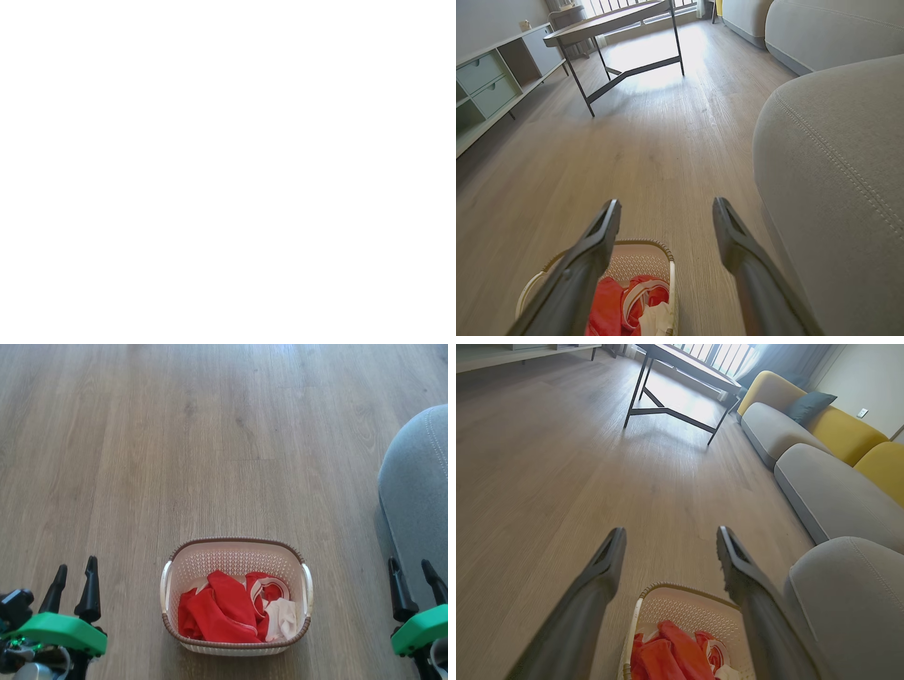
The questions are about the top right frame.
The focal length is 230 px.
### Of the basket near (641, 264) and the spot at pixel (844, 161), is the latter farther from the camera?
no

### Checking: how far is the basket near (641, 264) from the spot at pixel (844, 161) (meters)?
A straight line from the basket near (641, 264) to the spot at pixel (844, 161) would be 0.393 meters long.

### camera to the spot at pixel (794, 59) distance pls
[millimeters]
Measured from the camera, the spot at pixel (794, 59) is 1137 millimeters away.

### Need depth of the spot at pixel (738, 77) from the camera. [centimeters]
The spot at pixel (738, 77) sits 139.5 centimeters from the camera.

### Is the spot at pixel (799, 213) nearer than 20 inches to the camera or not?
yes

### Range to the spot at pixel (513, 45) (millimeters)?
The range from the camera to the spot at pixel (513, 45) is 1708 millimeters.

